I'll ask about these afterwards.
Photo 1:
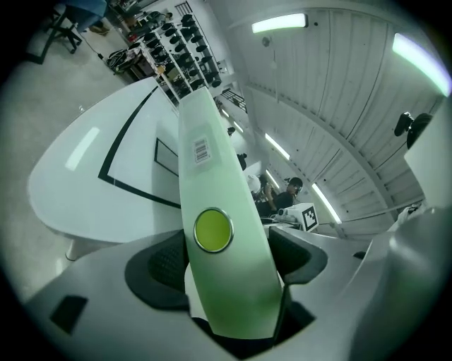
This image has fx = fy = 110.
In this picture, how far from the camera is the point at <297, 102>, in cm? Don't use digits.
One hundred eighty-four centimetres.
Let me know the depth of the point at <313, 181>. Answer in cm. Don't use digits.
Two hundred seventy-eight centimetres.
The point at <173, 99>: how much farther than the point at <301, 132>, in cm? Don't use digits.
Forty-six centimetres.
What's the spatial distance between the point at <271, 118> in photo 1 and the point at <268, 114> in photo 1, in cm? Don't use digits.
Twenty-four centimetres.
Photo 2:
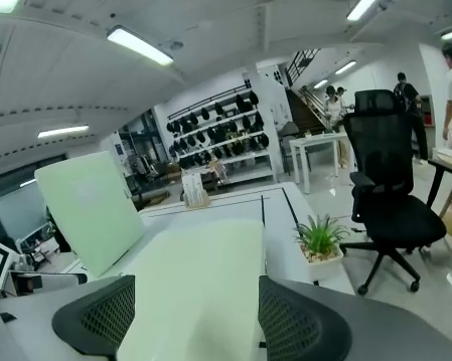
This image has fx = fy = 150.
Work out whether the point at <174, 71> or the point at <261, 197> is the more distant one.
The point at <174, 71>.
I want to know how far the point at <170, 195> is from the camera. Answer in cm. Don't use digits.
Four hundred twenty-three centimetres.
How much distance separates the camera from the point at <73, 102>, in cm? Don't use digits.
One hundred ninety-five centimetres.
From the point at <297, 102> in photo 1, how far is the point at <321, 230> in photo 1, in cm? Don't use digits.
Four hundred sixty-one centimetres.
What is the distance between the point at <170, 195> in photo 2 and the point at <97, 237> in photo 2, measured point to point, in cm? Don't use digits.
Four hundred thirteen centimetres.
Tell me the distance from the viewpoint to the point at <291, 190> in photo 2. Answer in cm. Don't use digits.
Fifty-two centimetres.
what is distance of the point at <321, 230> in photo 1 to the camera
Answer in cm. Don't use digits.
Three hundred eighteen centimetres.
